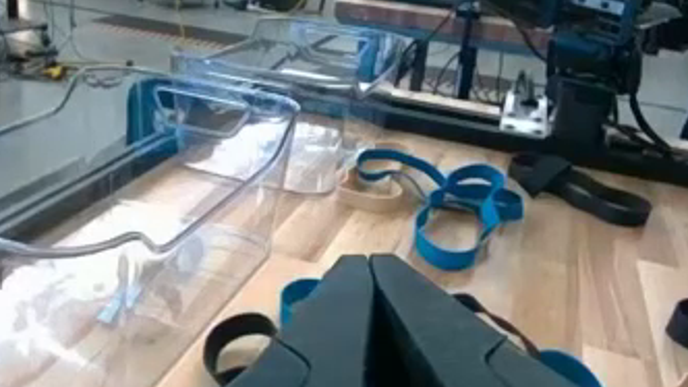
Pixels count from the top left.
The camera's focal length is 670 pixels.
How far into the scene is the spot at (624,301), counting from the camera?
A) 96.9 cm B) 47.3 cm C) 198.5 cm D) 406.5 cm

B) 47.3 cm

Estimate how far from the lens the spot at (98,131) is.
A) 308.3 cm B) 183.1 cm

A) 308.3 cm

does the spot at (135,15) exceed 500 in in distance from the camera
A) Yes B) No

B) No

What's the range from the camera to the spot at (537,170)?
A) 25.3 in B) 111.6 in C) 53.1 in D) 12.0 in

A) 25.3 in

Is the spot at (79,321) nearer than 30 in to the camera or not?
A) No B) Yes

B) Yes

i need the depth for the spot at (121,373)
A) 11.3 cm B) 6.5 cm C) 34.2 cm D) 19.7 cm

C) 34.2 cm

